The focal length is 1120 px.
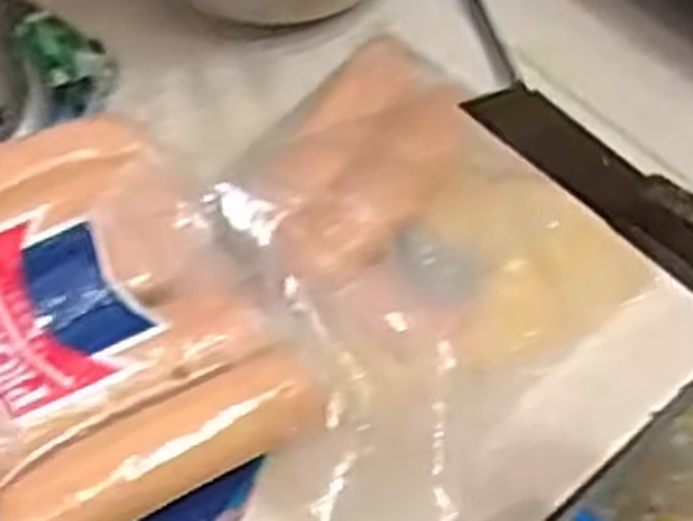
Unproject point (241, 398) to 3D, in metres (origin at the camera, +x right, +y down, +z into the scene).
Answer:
(-0.039, 0.051, 0.410)

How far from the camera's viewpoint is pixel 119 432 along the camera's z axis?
0.39 meters

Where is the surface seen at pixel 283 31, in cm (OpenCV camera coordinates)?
(-3.1, -11.3, 57.0)

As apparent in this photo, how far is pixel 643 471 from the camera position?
1.13 m

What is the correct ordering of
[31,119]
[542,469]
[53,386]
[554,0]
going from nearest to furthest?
[53,386] < [542,469] < [31,119] < [554,0]

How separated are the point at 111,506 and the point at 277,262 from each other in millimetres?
110

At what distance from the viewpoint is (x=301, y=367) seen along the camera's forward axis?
416 millimetres

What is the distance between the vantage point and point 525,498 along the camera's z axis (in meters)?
0.44

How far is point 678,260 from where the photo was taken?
28.4 centimetres

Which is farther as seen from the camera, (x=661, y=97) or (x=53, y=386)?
(x=661, y=97)

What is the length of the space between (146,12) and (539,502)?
1.030 ft

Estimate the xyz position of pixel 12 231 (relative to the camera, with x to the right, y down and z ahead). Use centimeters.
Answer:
(-12.6, -1.1, 42.8)

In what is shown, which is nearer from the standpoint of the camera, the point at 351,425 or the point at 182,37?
the point at 351,425

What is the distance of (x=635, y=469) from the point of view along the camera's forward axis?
1130 mm

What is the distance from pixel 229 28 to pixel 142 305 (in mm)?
206

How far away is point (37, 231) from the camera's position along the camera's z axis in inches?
16.93

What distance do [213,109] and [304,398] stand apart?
0.588ft

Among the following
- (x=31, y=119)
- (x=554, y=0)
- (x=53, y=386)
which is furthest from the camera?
(x=554, y=0)

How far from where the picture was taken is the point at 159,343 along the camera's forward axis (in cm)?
40.8

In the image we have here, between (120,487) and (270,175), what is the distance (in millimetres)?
148

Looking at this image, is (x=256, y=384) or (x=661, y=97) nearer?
(x=256, y=384)

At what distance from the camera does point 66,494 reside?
37.8 cm

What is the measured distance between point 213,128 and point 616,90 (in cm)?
19.4
